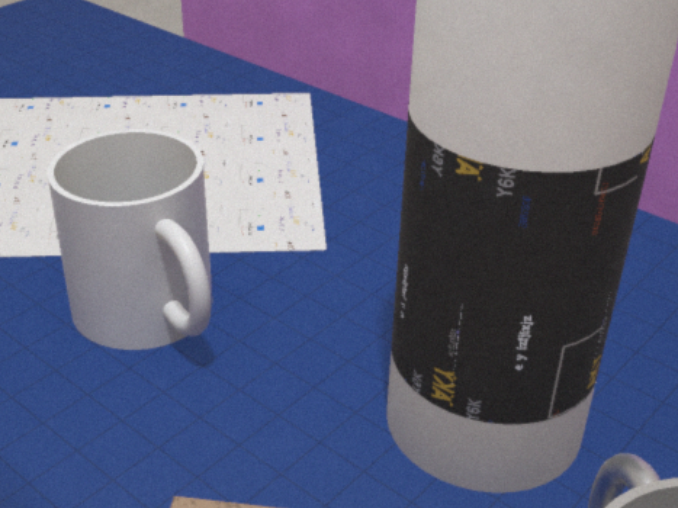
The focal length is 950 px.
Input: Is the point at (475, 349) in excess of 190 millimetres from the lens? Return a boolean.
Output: true
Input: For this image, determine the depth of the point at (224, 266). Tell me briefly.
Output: About 533 millimetres.
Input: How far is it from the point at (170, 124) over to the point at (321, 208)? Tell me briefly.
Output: Estimated: 156 millimetres.
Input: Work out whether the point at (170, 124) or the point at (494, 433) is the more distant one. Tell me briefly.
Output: The point at (170, 124), by depth.
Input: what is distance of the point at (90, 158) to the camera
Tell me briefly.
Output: Approximately 481 millimetres.
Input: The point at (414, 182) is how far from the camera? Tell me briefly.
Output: Depth: 351 millimetres.
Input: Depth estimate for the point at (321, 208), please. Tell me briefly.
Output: Depth: 586 millimetres.
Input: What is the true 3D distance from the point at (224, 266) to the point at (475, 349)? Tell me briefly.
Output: Roughly 209 millimetres.
